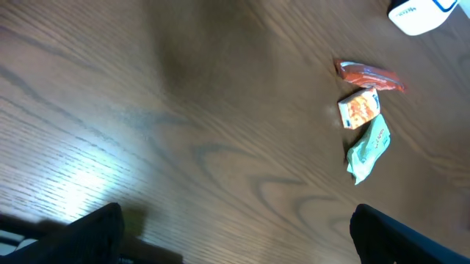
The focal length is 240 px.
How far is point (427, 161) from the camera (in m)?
0.552
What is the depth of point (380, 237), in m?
0.076
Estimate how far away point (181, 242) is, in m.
0.359
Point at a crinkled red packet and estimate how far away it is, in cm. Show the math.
Position in the image: (363, 75)
Opposite edges: (366, 88), (372, 67)
Size in pixels = sqrt((372 - 366)**2 + (88 - 67)**2) = 22 px
Real size ~ 3.8 cm
Depth = focal length * real size / size in pixels = 240 * 3.8 / 22 = 41.5 cm
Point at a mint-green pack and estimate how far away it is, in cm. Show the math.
Position in the image: (366, 151)
Opposite edges: (350, 172), (386, 126)
Size in pixels = sqrt((386 - 350)**2 + (172 - 126)**2) = 58 px
Real size ~ 11.2 cm
Depth = focal length * real size / size in pixels = 240 * 11.2 / 58 = 46.3 cm
